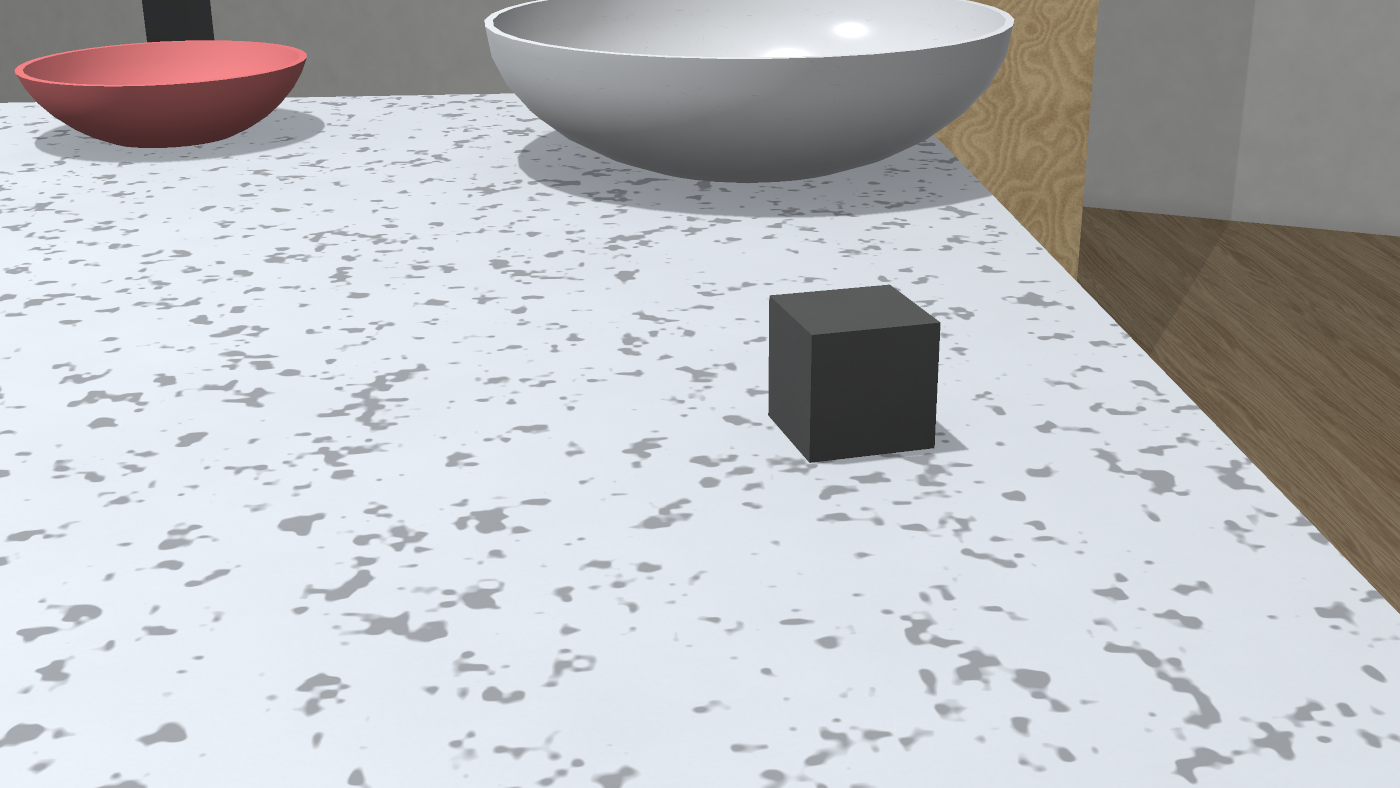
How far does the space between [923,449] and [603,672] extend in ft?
0.359

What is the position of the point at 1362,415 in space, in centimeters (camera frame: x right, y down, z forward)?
(109.8, 3.6, 270.2)

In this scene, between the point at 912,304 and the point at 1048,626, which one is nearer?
the point at 1048,626

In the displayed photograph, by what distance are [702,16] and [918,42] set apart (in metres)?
0.092

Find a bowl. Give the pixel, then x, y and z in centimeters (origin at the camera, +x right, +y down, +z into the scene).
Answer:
(164, 103), at (-19.6, -10.6, 59.6)

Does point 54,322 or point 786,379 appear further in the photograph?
point 54,322

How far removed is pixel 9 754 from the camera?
0.777ft

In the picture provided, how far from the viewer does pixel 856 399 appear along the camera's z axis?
13.12 inches

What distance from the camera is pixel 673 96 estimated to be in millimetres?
509

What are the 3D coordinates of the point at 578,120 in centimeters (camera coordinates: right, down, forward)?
(-4.0, -9.0, 53.9)

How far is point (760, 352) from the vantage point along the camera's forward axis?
400 millimetres

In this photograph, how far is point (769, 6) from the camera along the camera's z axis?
673 mm

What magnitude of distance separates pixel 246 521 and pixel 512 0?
4.335 m

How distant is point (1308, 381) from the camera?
9.366 feet

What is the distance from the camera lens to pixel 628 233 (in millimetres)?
505

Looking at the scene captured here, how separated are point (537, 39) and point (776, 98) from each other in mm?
155

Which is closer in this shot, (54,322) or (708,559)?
(708,559)

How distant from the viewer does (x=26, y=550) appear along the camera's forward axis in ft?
0.983
